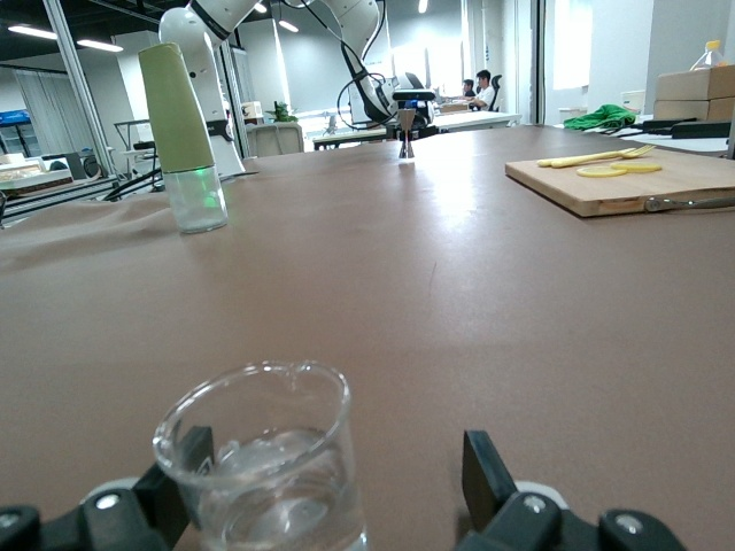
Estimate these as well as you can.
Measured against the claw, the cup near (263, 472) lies left.
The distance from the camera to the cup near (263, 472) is 4.6 inches.
